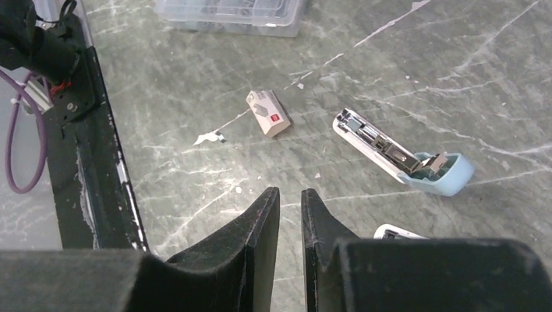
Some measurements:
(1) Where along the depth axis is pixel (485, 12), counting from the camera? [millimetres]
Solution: Approx. 344 mm
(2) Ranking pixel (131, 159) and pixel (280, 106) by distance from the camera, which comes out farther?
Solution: Pixel (131, 159)
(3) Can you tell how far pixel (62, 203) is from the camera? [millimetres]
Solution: Approx. 486 mm
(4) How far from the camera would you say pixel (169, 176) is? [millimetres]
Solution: Approx. 439 mm
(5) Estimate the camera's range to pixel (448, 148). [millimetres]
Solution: Approx. 323 mm
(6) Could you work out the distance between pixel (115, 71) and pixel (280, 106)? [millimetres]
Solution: Approx. 286 mm
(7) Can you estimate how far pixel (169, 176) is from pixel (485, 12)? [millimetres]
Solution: Approx. 413 mm
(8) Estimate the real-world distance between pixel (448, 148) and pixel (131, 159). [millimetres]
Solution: Approx. 393 mm
